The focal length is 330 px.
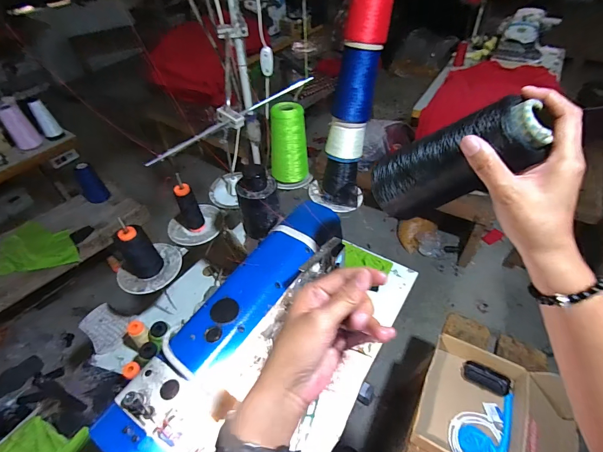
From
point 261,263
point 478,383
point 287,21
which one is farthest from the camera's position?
point 287,21

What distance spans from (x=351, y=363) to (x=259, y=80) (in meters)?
2.305

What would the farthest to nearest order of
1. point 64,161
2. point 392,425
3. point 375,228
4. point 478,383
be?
point 375,228, point 64,161, point 392,425, point 478,383

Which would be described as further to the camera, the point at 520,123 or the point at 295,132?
the point at 295,132

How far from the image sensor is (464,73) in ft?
5.217

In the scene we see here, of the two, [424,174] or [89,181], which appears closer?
[424,174]

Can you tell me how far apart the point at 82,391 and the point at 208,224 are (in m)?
0.428

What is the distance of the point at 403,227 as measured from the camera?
6.224 ft

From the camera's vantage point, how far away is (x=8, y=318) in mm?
1587

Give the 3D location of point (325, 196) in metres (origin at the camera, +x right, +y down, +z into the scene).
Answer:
(0.054, -0.067, 0.756)

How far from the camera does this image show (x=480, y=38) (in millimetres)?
1985

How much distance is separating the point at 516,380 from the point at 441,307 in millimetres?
783

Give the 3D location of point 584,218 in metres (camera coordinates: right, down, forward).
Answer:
(1.186, -0.033, 1.389)

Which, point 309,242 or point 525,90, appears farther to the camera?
point 309,242

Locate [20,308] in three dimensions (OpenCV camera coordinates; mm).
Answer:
(-1398, 414, 1650)

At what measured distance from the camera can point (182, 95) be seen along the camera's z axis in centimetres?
216.0

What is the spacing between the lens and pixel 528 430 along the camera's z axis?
73.4 cm

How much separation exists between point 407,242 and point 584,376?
5.302 feet

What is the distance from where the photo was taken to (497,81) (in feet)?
5.100

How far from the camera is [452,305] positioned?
1.607 m

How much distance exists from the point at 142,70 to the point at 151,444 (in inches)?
92.89

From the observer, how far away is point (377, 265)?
89.9 cm

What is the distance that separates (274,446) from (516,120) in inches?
12.66
